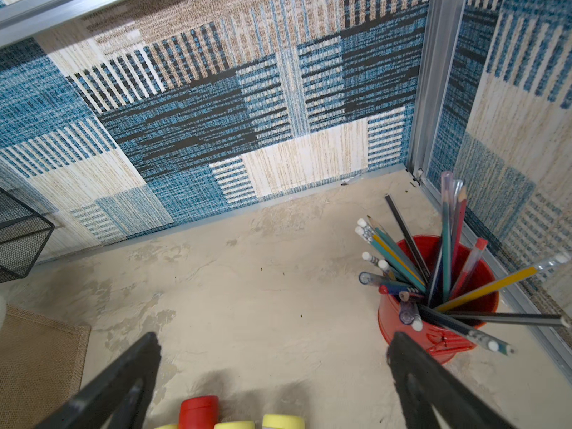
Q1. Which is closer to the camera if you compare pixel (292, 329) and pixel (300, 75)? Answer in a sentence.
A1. Pixel (292, 329) is nearer the lens.

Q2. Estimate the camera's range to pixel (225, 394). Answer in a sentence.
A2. Pixel (225, 394) sits about 31.2 cm away.

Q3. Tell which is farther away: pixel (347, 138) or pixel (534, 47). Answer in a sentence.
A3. Pixel (347, 138), it's more distant.

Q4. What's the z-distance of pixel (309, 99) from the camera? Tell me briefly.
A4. Close to 42.7 cm.

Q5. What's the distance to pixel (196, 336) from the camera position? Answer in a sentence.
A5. It's roughly 37.0 cm from the lens.

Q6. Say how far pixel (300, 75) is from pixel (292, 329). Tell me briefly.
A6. About 37.2 cm apart.

